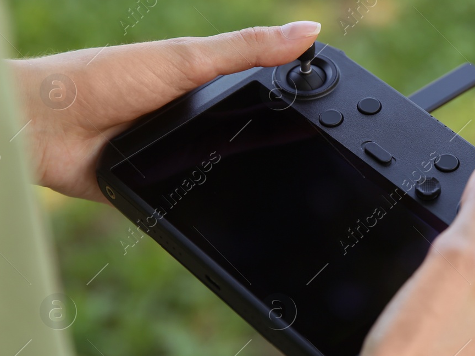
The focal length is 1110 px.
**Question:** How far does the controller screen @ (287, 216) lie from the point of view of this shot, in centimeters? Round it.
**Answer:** The depth is 42 centimeters.

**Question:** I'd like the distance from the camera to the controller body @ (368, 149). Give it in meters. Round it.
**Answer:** Approximately 0.43 meters.

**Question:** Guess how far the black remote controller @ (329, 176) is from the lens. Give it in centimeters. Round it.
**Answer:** About 43 centimeters.

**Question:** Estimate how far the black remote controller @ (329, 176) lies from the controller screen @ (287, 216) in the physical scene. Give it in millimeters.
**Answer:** Best guess: 24 millimeters.

